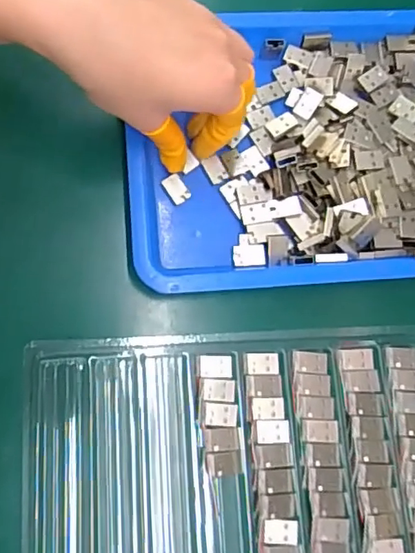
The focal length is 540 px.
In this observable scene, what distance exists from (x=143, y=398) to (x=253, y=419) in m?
0.063

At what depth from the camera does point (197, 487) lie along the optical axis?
0.314m

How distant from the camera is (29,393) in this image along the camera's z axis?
0.994 ft

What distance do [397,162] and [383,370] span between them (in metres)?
0.125

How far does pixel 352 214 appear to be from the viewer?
32.8 centimetres

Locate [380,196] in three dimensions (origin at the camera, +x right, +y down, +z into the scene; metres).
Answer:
(0.103, -0.050, 0.336)

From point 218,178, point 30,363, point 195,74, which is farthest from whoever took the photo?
point 218,178

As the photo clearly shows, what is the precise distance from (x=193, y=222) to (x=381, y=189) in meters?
0.116

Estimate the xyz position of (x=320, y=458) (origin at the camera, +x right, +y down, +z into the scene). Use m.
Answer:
(0.061, 0.098, 0.322)

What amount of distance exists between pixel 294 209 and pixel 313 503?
0.533 ft

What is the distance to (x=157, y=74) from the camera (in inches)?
9.56

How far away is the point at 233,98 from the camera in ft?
0.883

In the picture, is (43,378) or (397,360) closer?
(43,378)

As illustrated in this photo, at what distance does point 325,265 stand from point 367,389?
7.5 centimetres

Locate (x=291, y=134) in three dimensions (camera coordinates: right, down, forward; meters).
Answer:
(0.053, -0.090, 0.338)

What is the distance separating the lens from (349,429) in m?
0.328

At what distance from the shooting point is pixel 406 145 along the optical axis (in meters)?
0.350

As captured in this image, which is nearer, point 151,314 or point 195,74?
point 195,74

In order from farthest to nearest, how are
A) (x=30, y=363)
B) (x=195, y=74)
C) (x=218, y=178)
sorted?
(x=218, y=178) → (x=30, y=363) → (x=195, y=74)

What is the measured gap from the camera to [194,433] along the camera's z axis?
0.316 m

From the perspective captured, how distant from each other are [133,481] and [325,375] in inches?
4.88

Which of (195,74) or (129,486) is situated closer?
(195,74)

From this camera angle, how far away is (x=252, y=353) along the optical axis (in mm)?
324
